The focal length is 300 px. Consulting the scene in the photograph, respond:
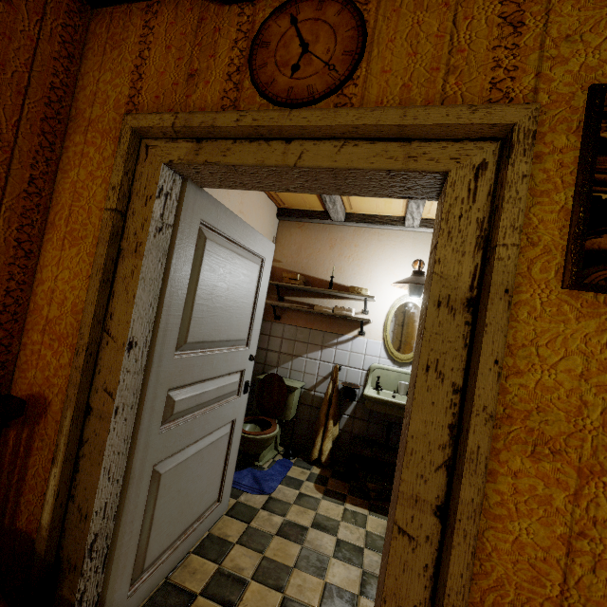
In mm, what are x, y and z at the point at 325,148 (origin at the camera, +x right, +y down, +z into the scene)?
(79, -549, 1075)

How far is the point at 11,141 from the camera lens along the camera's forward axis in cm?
126

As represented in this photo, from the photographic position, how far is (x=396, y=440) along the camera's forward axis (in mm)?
3396

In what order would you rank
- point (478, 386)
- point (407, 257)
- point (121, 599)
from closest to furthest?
point (478, 386) < point (121, 599) < point (407, 257)

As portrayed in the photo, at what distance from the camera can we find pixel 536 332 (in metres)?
0.87

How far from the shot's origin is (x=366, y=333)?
3590 millimetres

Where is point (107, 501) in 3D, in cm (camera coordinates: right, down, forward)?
(-82, 82, 126)

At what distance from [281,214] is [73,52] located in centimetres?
260

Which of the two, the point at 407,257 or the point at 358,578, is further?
the point at 407,257

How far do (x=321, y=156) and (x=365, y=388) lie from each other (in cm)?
273

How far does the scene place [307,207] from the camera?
12.2ft

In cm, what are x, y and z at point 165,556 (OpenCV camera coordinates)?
(-77, 140, 168)

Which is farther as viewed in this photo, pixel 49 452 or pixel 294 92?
pixel 49 452

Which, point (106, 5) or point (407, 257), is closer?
point (106, 5)

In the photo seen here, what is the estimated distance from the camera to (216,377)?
1.93 meters

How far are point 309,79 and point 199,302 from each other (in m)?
1.11

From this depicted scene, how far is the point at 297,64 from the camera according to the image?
1142mm

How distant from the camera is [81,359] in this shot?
1232mm

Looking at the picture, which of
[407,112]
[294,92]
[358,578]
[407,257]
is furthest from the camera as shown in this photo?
[407,257]

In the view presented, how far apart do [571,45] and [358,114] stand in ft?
2.11

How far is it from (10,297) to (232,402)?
1.35 meters

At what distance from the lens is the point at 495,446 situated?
34.2 inches

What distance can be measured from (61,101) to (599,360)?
7.52ft
